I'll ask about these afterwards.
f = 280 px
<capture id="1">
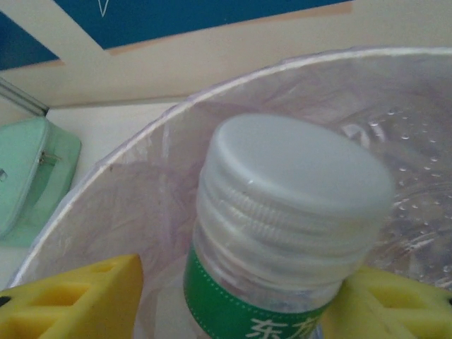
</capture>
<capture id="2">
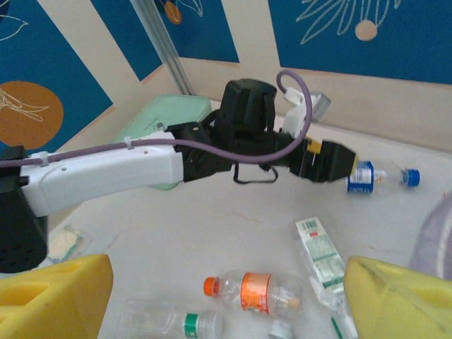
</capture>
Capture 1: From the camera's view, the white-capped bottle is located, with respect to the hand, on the right.
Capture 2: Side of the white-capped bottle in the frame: left.
